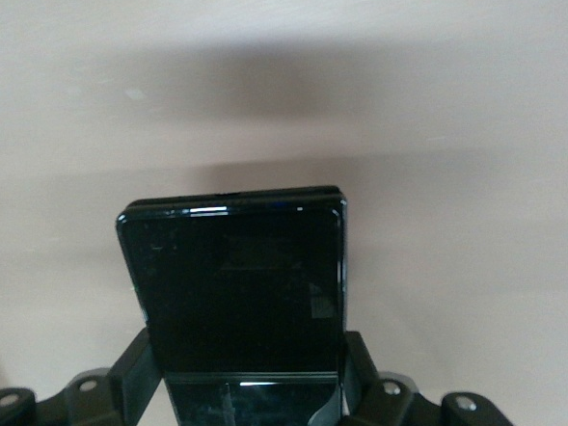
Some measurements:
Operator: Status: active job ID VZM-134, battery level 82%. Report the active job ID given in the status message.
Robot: The active job ID is VZM-134.
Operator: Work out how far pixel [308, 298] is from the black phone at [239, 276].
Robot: 2.4 centimeters.
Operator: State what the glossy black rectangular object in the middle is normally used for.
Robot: It looks like a phone, which is normally used for making calls and sending messages.
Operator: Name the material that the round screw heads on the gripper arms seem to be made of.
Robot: Shiny metal
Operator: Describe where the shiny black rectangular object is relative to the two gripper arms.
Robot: It is between the two gripper arms.
